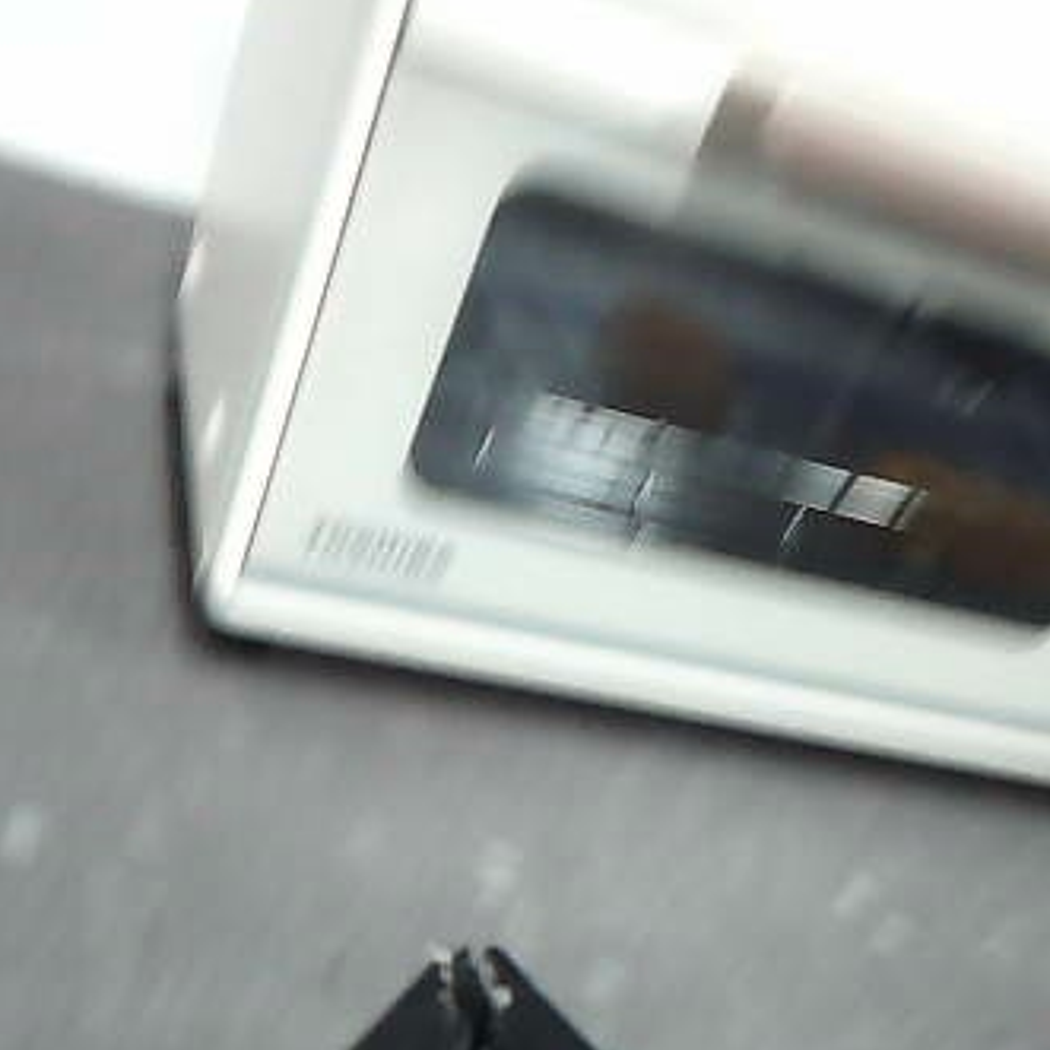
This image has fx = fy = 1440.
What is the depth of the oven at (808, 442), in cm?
41.0
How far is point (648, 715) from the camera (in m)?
0.476
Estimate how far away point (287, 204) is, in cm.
36.7
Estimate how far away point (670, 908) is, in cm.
39.6
